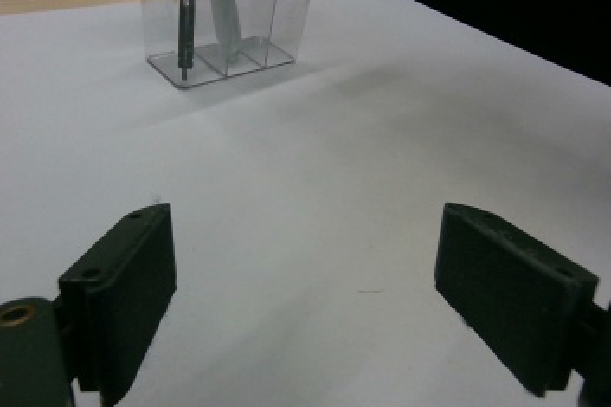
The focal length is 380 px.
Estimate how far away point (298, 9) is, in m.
0.31
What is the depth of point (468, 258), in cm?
8.7
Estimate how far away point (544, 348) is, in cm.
6.9
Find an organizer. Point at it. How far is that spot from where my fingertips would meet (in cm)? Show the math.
Where the fingertips would meet: at (310, 220), depth ~ 11.2 cm
Organizer: at (168, 68), depth ~ 28.9 cm
Ahead = object depth - fingertip depth = 28.9 - 11.2 = 17.7 cm
Right of the fingertips ~ -9.3 cm
Down from the fingertips ~ -10.7 cm
Distance = sqrt(ahead**2 + right**2 + down**2) = sqrt(17.7**2 + (-9.3)**2 + (-10.7)**2) = 22.7 cm
